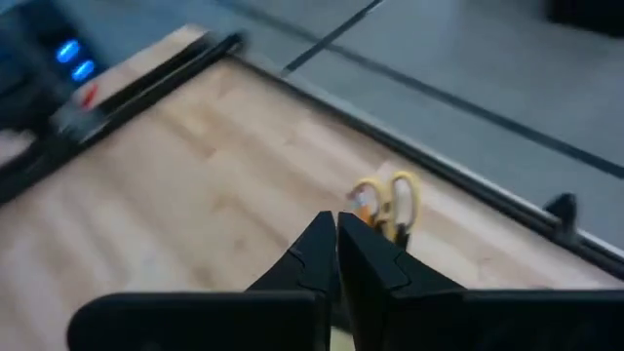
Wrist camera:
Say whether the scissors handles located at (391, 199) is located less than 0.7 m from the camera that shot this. yep
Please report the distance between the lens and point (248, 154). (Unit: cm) 57.1
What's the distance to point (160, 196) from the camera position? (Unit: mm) 532
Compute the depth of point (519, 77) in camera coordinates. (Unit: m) 1.947
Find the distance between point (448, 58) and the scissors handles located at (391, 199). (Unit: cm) 198.4
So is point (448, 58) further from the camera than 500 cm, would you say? nope
